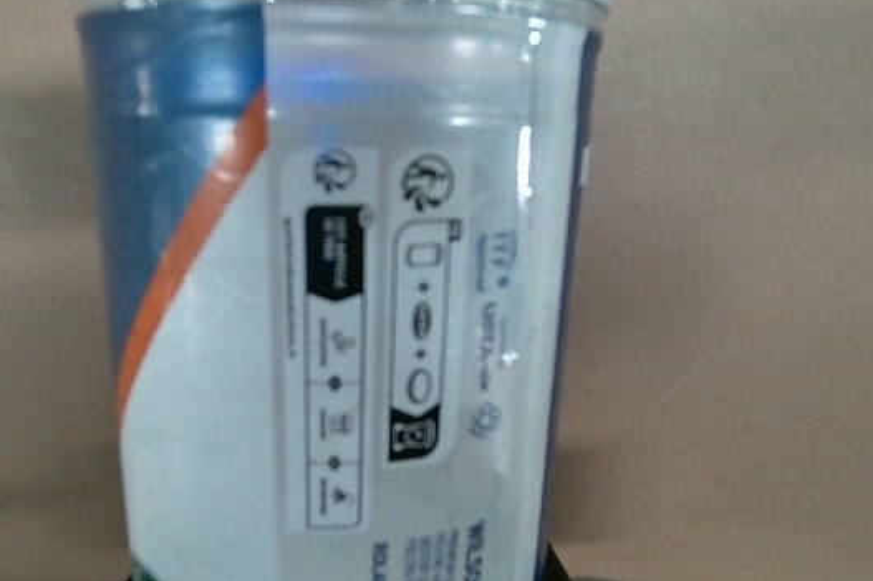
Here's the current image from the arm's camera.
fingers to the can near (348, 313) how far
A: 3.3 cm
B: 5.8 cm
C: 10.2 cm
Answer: C
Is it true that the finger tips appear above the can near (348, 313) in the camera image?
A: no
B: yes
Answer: A
